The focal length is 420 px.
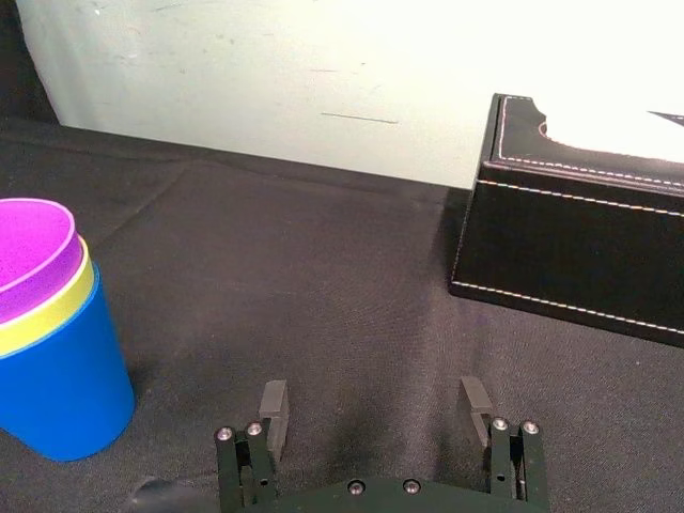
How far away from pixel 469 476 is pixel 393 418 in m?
0.043

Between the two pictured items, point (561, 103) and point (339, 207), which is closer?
point (561, 103)

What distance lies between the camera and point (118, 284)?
281 millimetres

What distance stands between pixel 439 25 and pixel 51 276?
0.550 m

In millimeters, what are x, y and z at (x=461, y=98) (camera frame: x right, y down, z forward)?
(159, -228, 581)

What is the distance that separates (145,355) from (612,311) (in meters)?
0.273

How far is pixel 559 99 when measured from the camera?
0.822ft

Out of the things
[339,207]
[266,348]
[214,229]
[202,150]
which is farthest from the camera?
[202,150]

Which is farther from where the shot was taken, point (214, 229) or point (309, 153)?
point (309, 153)

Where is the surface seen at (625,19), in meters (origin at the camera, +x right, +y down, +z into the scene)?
(0.318, -0.278, 0.476)

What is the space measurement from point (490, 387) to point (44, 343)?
0.660 feet

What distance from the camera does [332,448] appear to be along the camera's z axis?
0.197 m

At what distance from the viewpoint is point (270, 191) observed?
37.8 centimetres

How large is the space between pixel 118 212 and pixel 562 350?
0.347 metres

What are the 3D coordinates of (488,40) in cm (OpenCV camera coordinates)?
(18.1, -28.3, 52.9)

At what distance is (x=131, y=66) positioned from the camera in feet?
2.349

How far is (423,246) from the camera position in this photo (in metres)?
0.321

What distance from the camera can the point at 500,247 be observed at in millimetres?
246

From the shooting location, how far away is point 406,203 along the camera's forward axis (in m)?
0.366

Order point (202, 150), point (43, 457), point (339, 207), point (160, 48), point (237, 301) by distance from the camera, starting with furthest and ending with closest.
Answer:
1. point (160, 48)
2. point (202, 150)
3. point (339, 207)
4. point (237, 301)
5. point (43, 457)

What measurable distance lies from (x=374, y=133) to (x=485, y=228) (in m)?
0.450

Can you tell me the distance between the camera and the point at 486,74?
21.77 inches
